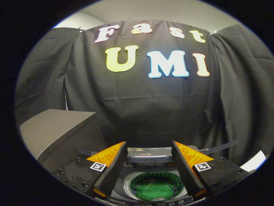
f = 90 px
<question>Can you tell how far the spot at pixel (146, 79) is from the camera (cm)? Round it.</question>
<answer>77 cm</answer>
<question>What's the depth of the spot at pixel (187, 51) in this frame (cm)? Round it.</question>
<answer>66 cm</answer>
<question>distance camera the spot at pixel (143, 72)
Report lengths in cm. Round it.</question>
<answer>77 cm</answer>
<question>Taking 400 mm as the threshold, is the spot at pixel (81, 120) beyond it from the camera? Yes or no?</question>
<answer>no</answer>
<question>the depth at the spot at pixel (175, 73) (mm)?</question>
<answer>697 mm</answer>
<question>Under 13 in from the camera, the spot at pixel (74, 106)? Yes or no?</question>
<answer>no</answer>
